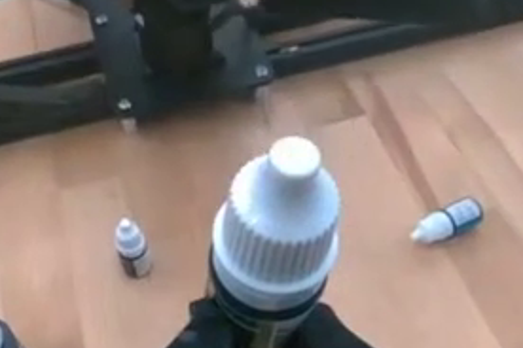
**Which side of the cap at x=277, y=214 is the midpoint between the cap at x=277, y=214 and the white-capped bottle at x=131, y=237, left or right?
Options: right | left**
left

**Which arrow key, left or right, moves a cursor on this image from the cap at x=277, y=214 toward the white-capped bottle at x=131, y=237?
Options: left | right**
left

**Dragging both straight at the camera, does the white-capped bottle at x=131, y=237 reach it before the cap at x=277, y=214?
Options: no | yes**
no

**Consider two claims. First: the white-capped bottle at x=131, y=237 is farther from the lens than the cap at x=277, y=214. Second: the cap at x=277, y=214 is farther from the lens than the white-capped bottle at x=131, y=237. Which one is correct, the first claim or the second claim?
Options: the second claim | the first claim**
the first claim

